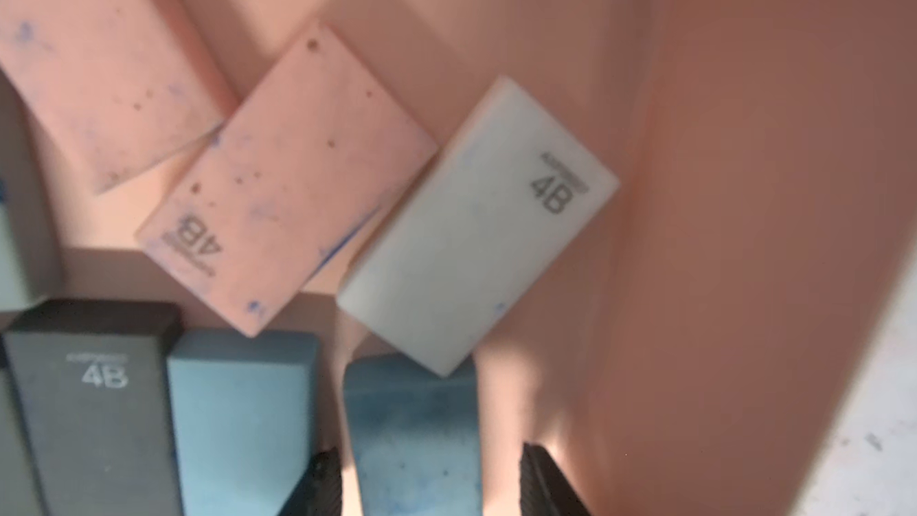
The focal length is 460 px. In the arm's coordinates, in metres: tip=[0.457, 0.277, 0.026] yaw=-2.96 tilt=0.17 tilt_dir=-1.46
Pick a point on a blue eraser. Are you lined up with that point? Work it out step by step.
Blue eraser: pixel (413, 475)
Going straight down, the gripper lands at: (420, 465)
Error right in the image ≈ -0.002 m
Error up in the image ≈ 0.001 m
Image right, in the arm's axes = (cos(yaw), sin(yaw)) = (cos(-2.96), sin(-2.96)) = (-0.984, -0.181)
Image up, in the arm's axes = (-sin(yaw), cos(yaw)) = (0.181, -0.984)
Move = error right × image right + error up × image up = -0.002 × (-0.984, -0.181) + 0.001 × (0.181, -0.984) = (0.002, -0.001) m
Target = tip + move = (0.457, 0.277) + (0.002, -0.001) = (0.459, 0.276) m
Length of the move = √(0.002² + (-0.001)²) = 0.002 m
Lined up (within 0.02 m)? 0.002 < 0.02, so yes
